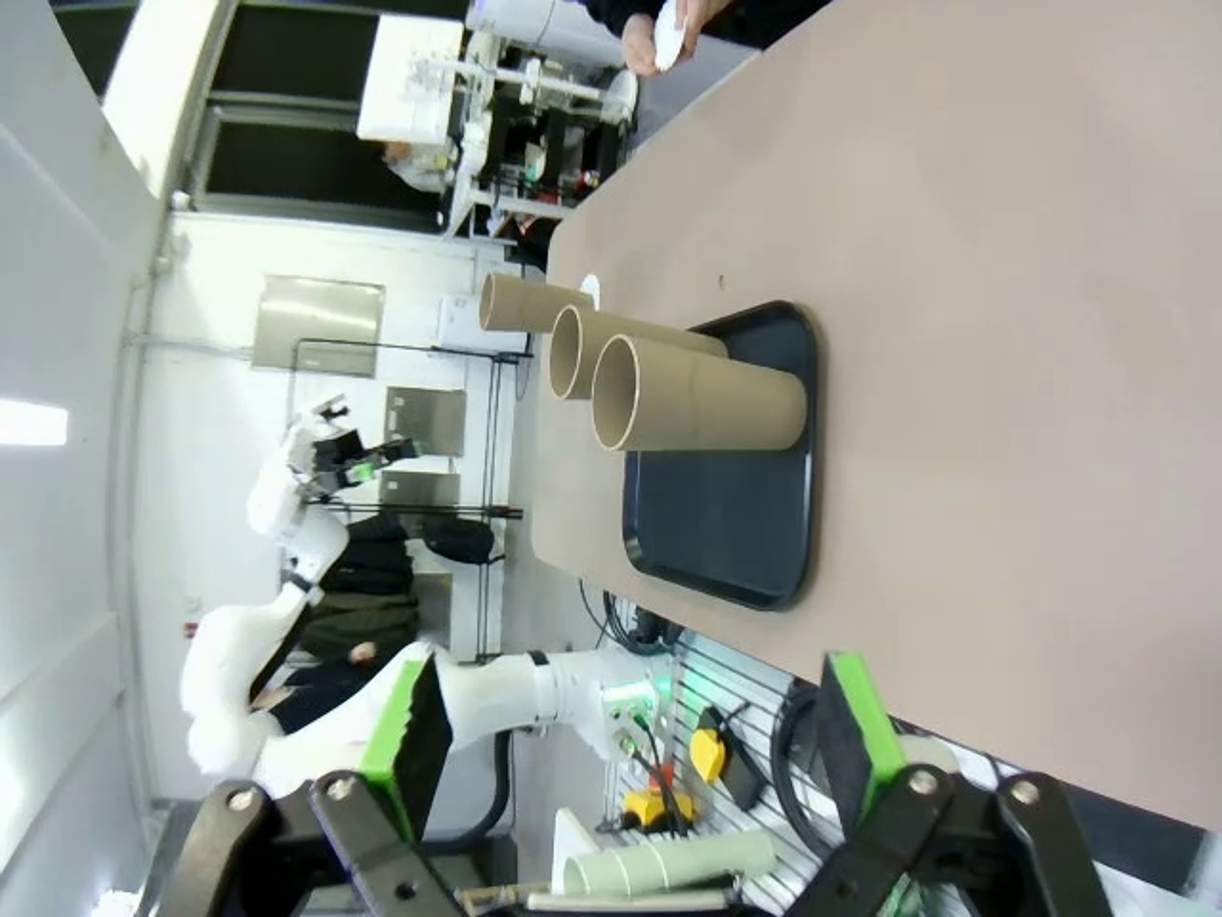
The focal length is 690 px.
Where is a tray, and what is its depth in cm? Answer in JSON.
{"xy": [718, 524], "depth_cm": 65.7}
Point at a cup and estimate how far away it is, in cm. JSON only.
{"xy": [663, 396], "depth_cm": 47.8}
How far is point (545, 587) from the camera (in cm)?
381.0
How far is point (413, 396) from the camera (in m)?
4.26
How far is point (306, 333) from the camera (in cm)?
392.4
